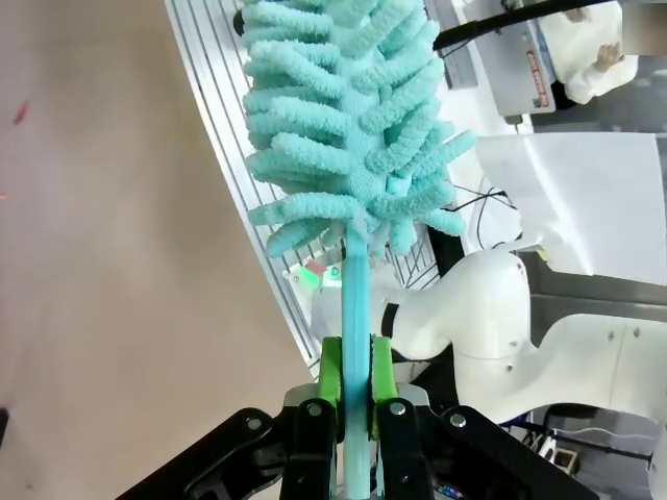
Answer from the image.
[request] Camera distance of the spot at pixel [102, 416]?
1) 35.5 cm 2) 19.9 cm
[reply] 1
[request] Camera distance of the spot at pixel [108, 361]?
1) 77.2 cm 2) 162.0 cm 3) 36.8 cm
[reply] 3
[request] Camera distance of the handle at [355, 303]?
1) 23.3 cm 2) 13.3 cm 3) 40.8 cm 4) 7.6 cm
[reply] 2
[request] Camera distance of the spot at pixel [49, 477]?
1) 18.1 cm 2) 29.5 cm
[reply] 2
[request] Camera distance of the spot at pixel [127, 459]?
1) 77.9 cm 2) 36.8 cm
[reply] 2
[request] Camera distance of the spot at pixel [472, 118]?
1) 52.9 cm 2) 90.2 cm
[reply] 2
